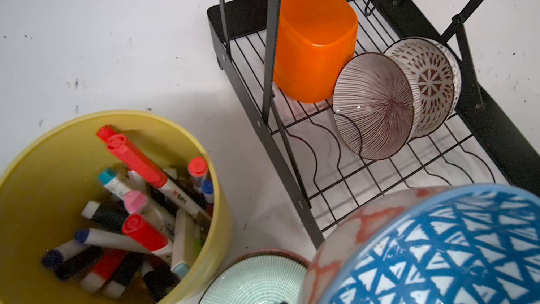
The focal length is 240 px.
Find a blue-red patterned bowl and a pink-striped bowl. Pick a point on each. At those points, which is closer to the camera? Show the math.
Blue-red patterned bowl: at (458, 292), depth ≈ 12.4 cm
Pink-striped bowl: at (375, 104), depth ≈ 30.9 cm
Comparison: 12.4 < 30.9
Closer: blue-red patterned bowl
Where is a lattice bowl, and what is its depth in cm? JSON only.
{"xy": [429, 78], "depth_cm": 27.6}
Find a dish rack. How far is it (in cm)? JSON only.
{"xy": [507, 149], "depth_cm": 30.9}
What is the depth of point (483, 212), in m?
0.097
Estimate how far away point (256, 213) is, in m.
0.295
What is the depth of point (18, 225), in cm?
13.7
